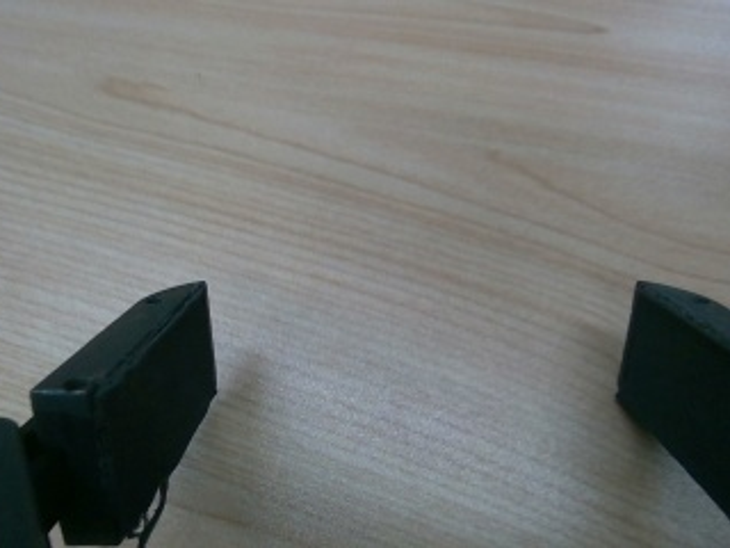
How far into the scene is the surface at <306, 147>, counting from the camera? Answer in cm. Its depth is about 13.5 cm.
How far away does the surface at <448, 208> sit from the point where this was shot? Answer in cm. About 12.3 cm.
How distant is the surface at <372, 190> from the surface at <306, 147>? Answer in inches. approx 0.9 in
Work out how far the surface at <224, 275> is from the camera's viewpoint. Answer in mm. Close to 118 mm.
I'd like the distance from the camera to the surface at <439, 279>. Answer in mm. 114 mm or so.
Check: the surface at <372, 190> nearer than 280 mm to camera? Yes.
